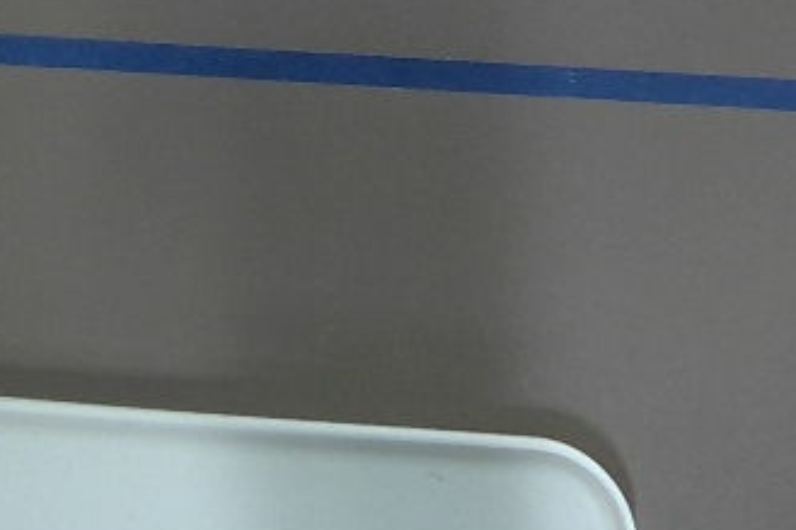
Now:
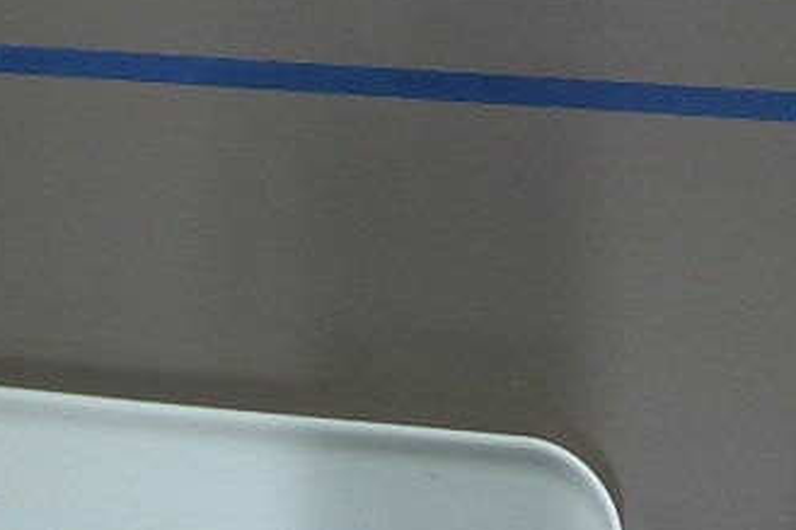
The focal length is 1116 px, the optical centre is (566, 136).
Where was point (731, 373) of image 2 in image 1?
[745, 369]
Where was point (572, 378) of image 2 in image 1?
[581, 376]
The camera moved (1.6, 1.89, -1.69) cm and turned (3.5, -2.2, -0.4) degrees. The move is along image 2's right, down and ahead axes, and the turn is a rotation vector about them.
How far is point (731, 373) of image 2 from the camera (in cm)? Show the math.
Match in image 1: (745, 369)
Lens distortion: small
Without the rotation = (745, 369) rotated by (-3.5, 2.2, 0.4) degrees = (790, 444)
Shift in y = 444 - 373 = 71 px
Pixels from centre = 444 - 136 = 308 px
Depth = (focal length * move down - pixels from centre * move ahead) / shift = (1116 * 1.89 - 308 * (-1.69)) / 71 = (2109.24 - (-520.52)) / 71 = 2629.76 / 71 = 37.0 cm
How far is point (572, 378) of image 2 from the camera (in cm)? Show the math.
Match in image 1: (581, 376)
Lens distortion: small
Without the rotation = (581, 376) rotated by (-3.5, 2.2, 0.4) degrees = (623, 449)
Shift in y = 449 - 378 = 71 px
Pixels from centre = 449 - 136 = 313 px
Depth = (focal length * move down - pixels from centre * move ahead) / shift = (1116 * 1.89 - 313 * (-1.69)) / 71 = (2109.24 - (-528.97)) / 71 = 2638.21 / 71 = 37.2 cm
